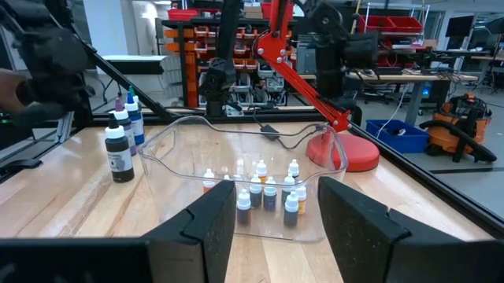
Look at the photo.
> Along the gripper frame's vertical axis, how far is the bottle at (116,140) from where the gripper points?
down by 87 millimeters
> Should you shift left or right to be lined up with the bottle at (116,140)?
left
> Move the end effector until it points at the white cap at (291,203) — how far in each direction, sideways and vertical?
right by 34 millimeters, then down by 111 millimeters
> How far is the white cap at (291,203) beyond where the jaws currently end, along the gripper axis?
~152 millimeters
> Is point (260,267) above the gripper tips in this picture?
no
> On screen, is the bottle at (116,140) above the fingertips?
yes
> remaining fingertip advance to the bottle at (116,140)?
~296 millimeters
